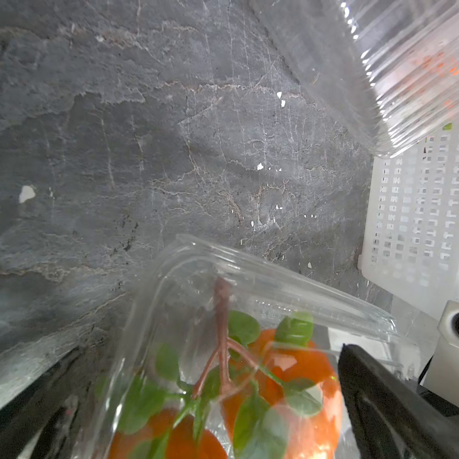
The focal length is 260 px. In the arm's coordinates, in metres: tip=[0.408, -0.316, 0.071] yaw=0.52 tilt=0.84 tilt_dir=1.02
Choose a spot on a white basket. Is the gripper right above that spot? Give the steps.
White basket: pixel (428, 185)
Spot straight below the gripper: (145, 316)
Gap right in the picture ~ 0.302 m
Gap up in the picture ~ 0.064 m
Picture right, in the arm's axes = (cos(yaw), sin(yaw)) = (cos(0.52), sin(0.52)) = (0.868, 0.497)
Picture up, in the arm's axes = (-sin(yaw), cos(yaw)) = (-0.497, 0.868)
Move = gap right * picture right + gap up * picture up = 0.302 * (0.868, 0.497) + 0.064 * (-0.497, 0.868) = (0.230, 0.206) m
Goal = tip + move = (0.408, -0.316) + (0.230, 0.206) = (0.638, -0.110) m
Distance to move = sqrt(0.230**2 + 0.206**2) = 0.309 m
Lined up (within 0.02 m)? 0.309 >= 0.02, so no
